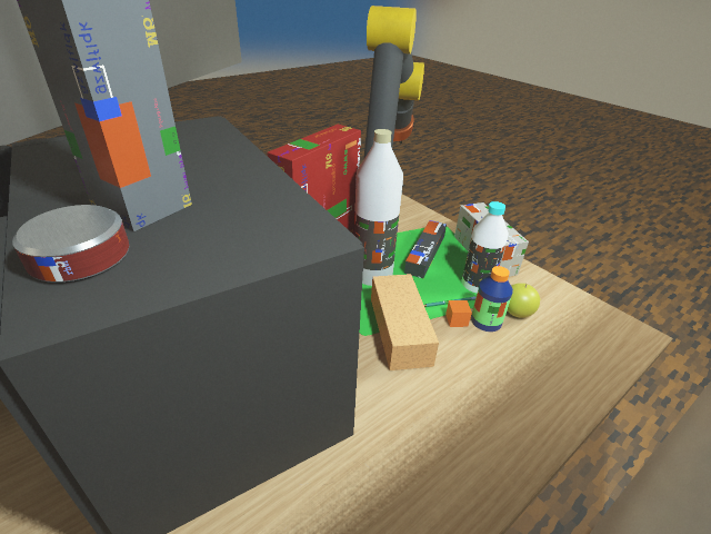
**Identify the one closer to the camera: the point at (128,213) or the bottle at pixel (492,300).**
the point at (128,213)

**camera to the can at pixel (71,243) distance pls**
0.363 m

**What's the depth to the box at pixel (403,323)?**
0.734 m

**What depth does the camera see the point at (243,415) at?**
0.474 m

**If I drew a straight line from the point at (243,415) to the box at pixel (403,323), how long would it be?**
0.337 m

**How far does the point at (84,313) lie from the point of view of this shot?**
0.346 m

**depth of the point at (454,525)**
0.533 m

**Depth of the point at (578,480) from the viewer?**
1.245 m

